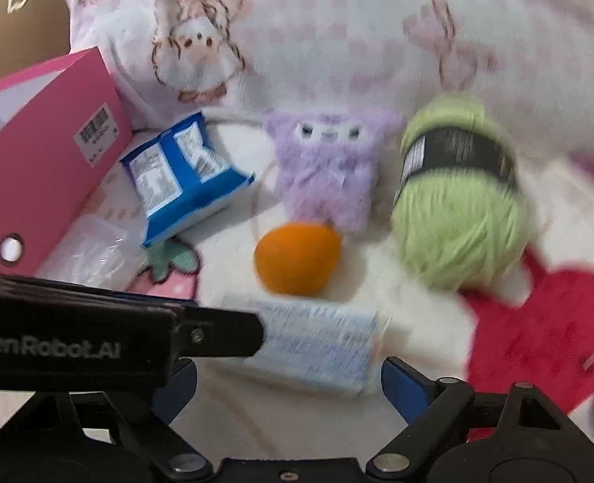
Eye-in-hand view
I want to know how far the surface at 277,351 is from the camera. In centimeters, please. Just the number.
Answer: 15.8
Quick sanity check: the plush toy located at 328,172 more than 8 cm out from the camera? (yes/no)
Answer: yes
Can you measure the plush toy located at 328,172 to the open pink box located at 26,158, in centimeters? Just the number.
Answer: 22.0
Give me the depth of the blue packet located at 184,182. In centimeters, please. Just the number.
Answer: 22.6
